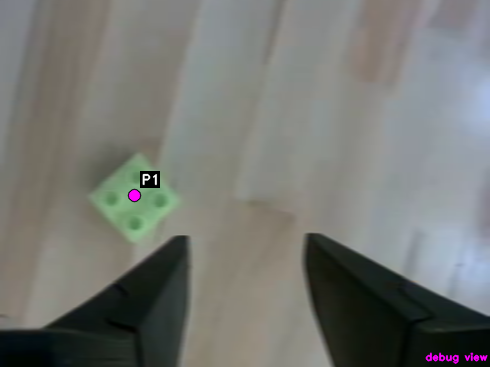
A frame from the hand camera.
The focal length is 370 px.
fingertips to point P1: 9cm.
